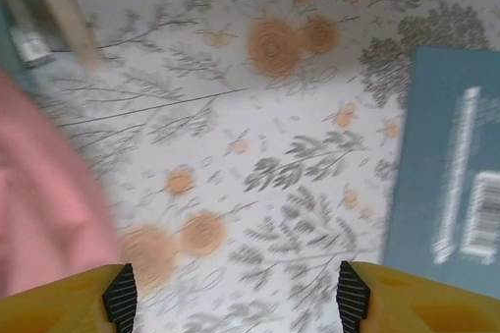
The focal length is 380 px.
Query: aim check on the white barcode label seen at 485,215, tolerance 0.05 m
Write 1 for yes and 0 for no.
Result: 0
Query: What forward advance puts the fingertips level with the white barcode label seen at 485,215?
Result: roughly 4.0 cm
